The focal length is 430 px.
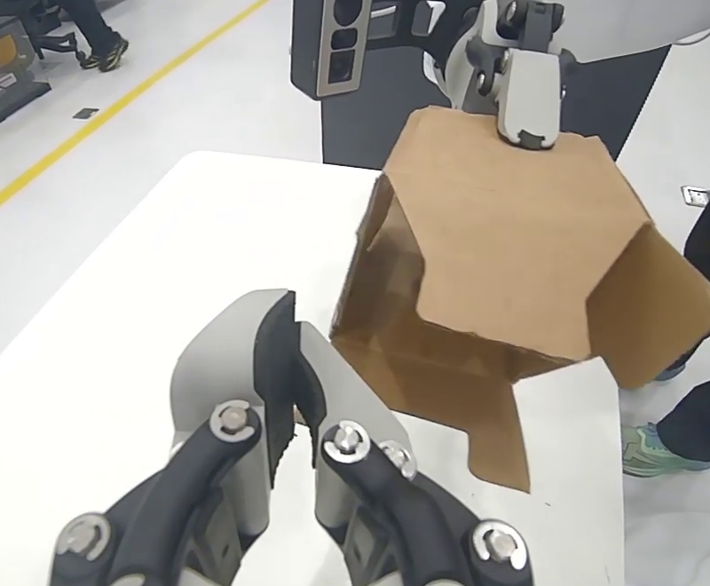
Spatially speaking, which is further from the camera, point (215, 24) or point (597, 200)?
point (215, 24)

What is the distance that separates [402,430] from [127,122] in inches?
100.59

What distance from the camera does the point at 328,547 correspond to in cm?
30.2

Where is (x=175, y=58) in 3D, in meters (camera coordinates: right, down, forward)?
(-1.177, -1.560, 2.737)

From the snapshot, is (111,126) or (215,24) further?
(215,24)

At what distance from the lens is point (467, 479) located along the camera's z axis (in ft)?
1.106

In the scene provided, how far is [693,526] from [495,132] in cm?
77.4

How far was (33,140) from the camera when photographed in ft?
6.682

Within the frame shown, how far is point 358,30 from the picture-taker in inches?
9.52

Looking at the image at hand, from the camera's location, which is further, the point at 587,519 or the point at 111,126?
the point at 111,126

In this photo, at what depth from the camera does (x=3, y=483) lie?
31.3cm

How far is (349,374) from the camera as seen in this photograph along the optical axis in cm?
11.0

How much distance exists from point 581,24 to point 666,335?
280 mm

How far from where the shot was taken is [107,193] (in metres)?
1.716

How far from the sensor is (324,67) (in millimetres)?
242

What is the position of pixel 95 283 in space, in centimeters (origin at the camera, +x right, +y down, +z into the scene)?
(-31.3, -1.4, 47.5)

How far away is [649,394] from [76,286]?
1.324m
